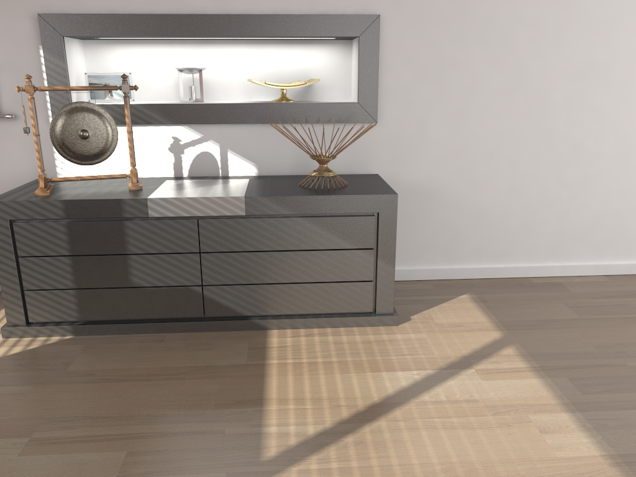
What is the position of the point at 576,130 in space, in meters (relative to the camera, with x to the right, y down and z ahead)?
(1.36, -0.57, 2.89)

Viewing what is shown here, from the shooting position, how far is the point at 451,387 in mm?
2009

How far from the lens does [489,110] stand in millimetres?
2830

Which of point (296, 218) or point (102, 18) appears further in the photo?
point (102, 18)

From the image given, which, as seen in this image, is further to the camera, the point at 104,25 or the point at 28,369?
the point at 104,25

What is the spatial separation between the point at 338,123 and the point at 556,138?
1.16 m

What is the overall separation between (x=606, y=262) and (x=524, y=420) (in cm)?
168

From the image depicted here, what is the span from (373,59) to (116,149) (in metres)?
1.36

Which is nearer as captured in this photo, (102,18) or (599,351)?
(599,351)

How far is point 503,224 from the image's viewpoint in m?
3.01

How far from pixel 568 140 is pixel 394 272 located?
1272 millimetres

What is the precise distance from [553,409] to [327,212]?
113 cm

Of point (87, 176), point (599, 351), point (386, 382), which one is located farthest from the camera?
point (87, 176)

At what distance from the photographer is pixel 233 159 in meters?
2.82

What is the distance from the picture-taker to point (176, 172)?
9.24 feet

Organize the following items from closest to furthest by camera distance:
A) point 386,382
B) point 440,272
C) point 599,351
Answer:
1. point 386,382
2. point 599,351
3. point 440,272

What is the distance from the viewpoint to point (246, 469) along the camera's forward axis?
5.22 ft

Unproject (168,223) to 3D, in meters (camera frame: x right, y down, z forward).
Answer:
(-0.63, -0.06, 2.31)

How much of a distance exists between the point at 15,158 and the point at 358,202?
1.74 metres

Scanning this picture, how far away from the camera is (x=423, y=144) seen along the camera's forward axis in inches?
113

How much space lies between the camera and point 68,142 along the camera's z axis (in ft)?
7.82

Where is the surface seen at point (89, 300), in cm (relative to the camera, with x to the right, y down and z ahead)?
(-99, 27, 239)

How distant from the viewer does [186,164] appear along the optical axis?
2806 mm
